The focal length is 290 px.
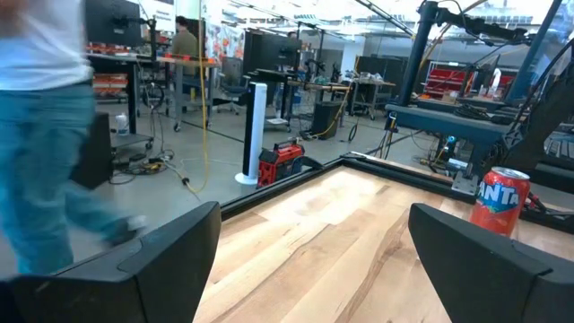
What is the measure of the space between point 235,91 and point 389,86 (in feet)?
8.44

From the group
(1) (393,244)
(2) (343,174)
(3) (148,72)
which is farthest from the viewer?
(3) (148,72)

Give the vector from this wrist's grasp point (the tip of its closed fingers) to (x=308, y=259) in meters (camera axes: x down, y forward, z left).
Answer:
(0.114, 0.296, -0.016)

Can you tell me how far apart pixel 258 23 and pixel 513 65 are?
396.2 centimetres

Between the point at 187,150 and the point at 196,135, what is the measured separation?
2.025 ft

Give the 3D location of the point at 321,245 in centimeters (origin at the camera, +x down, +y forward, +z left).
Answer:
(12.3, 44.3, -4.9)

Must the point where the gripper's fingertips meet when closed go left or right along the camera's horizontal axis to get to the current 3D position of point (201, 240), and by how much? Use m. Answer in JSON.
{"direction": "left", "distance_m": 0.037}

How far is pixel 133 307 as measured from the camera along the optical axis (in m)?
0.06

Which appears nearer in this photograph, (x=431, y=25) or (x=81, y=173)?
(x=431, y=25)

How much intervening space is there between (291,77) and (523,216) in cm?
339.7

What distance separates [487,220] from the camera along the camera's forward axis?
0.49 metres

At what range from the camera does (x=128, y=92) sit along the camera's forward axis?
9.859 ft

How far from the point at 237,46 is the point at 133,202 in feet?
11.70

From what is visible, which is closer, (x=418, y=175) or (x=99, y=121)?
(x=418, y=175)

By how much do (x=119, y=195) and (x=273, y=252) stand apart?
214.1 cm

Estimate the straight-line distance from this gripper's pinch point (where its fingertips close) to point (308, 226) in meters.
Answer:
0.39

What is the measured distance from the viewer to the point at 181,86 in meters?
3.55

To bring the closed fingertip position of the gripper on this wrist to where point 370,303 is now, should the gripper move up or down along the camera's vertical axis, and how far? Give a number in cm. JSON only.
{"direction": "down", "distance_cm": 14.5}

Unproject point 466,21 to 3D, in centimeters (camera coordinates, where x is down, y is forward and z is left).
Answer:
(-53.1, 107.0, -66.0)

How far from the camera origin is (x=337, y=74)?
16.621 ft

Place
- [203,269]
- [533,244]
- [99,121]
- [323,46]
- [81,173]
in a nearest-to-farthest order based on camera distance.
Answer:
1. [203,269]
2. [533,244]
3. [81,173]
4. [99,121]
5. [323,46]

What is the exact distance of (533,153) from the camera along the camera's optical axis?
0.57 m

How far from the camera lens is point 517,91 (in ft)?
3.17

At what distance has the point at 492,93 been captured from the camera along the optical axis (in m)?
3.29

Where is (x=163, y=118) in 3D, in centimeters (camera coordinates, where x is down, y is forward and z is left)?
(-61.4, 388.3, 168.8)

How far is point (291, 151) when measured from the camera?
250.3cm

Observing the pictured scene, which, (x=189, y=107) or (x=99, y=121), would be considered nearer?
(x=99, y=121)
